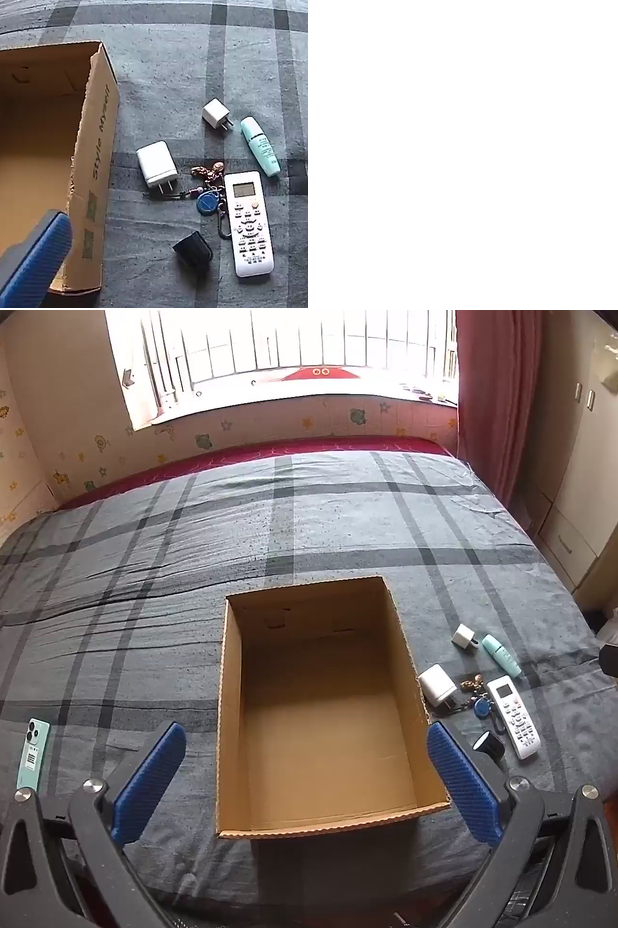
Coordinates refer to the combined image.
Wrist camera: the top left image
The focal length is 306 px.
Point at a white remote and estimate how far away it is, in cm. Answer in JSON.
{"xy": [251, 223], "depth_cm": 36.2}
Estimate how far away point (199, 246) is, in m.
0.34
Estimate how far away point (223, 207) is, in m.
0.39
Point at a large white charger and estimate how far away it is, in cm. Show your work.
Pixel: (155, 163)
Endpoints: (149, 144), (167, 192)
Span in pixels = sqrt((167 - 149)^2 + (192 - 144)^2) = 51 px
Physical span ≈ 6.8 cm
Distance from the camera = focal length * physical span / span in pixels = 306 * 6.8 / 51 = 40.8 cm
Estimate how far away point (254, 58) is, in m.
0.49
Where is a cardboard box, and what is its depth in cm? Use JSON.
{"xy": [98, 146], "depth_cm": 35.6}
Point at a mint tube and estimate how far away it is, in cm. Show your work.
Pixel: (260, 145)
Endpoints: (244, 117), (276, 175)
Span in pixels = sqrt((276 - 244)^2 + (175 - 117)^2) = 66 px
Physical span ≈ 9.2 cm
Distance from the camera = focal length * physical span / span in pixels = 306 * 9.2 / 66 = 42.7 cm
